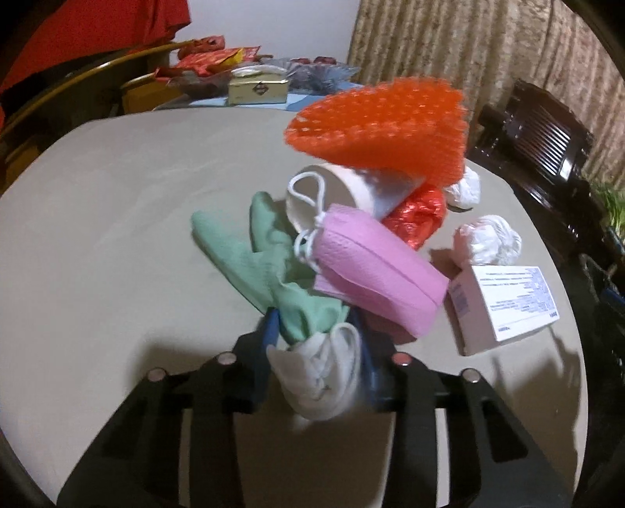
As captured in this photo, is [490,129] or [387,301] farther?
[490,129]

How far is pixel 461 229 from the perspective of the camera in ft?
0.471

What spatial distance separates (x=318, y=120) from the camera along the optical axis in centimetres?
11.8

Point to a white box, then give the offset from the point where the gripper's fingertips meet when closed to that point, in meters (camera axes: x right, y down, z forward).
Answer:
[504, 305], offset (0.122, -0.003, -0.013)

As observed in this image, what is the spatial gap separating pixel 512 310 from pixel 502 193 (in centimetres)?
30.2

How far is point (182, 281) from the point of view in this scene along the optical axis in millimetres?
140

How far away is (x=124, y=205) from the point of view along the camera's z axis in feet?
0.593

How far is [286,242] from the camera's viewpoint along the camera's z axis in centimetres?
14.5

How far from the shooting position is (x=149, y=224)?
169 millimetres

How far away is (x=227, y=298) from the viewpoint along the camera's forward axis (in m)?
0.138

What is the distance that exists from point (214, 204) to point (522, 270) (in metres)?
0.265

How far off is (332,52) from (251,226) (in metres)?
2.407

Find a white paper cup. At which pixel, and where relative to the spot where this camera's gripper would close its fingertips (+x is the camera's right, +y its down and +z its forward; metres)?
[336, 192], offset (0.011, -0.067, -0.013)

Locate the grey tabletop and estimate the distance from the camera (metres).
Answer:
(117, 195), 0.189 metres

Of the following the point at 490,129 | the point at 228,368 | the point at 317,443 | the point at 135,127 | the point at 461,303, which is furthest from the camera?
the point at 490,129

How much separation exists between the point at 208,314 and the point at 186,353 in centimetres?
2.8

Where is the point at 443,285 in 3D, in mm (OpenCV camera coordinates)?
(74, 17, 124)

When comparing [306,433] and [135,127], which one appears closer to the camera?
[306,433]

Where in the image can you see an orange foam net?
(383, 129)

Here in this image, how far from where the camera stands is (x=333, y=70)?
0.470 metres

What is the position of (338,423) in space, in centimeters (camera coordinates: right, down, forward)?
(1.1, 8.3, 9.9)

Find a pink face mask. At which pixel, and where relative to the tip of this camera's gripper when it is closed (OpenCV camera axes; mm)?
[375,270], offset (27, -29, -27)

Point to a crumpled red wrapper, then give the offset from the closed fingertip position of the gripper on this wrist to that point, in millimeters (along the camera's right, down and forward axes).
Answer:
[418, 219], offset (71, -60, 23)
